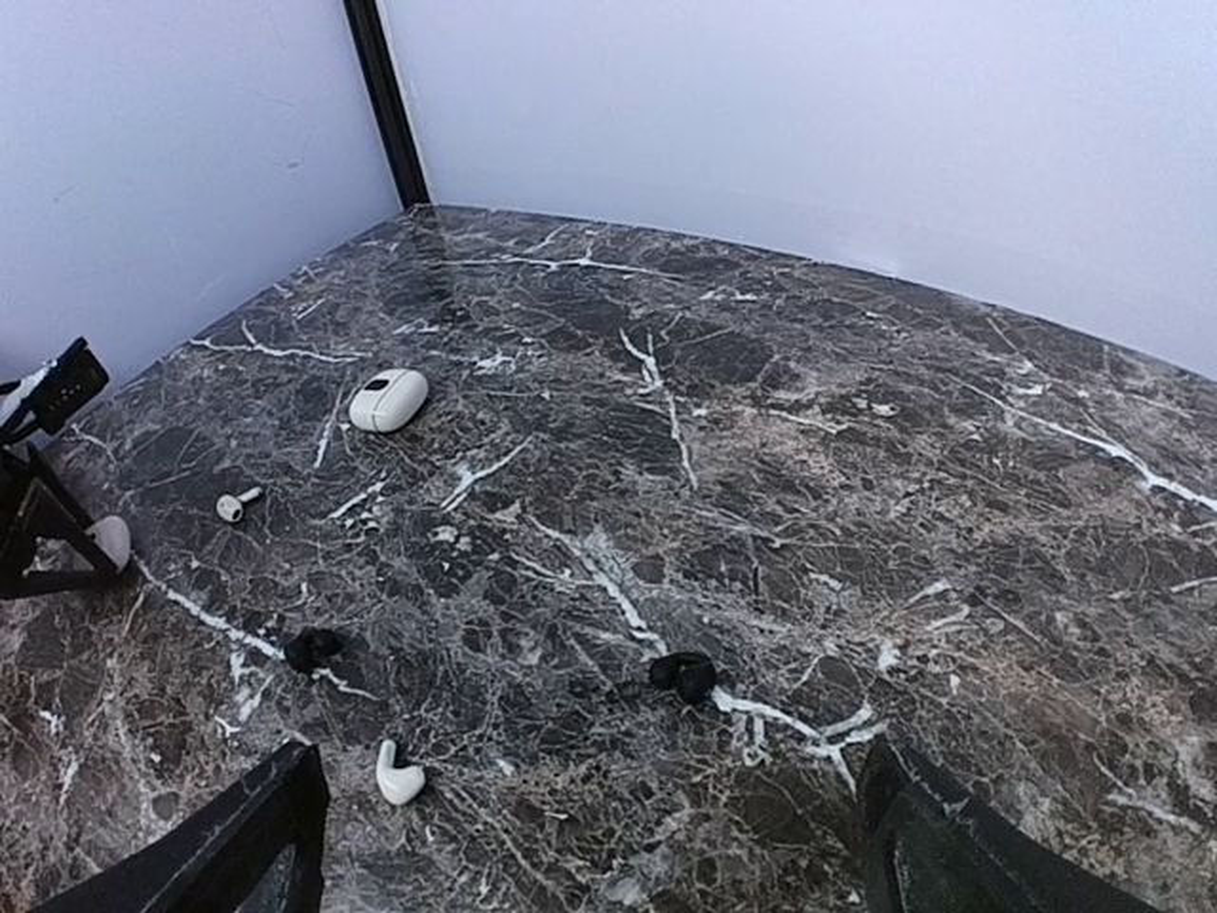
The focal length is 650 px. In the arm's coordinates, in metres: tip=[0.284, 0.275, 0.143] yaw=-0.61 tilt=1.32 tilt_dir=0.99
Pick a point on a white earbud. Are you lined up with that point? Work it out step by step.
White earbud: pixel (404, 784)
Where the gripper would land, going straight down: below the image
Offset right in the image: about -0.090 m
Offset up in the image: about 0.050 m
Image right, in the arm's axes = (cos(yaw), sin(yaw)) = (cos(-0.61), sin(-0.61)) = (0.820, -0.573)
Image up, in the arm's axes = (-sin(yaw), cos(yaw)) = (0.573, 0.820)
Move = offset right * image right + offset up * image up = -0.090 * (0.820, -0.573) + 0.050 * (0.573, 0.820) = (-0.045, 0.093) m
New position = tip + move = (0.284, 0.275) + (-0.045, 0.093) = (0.239, 0.368) m
Length of the move = sqrt((-0.045)^2 + 0.093^2) = 0.103 m
Lined up (within 0.02 m)? 0.103 >= 0.02, so no
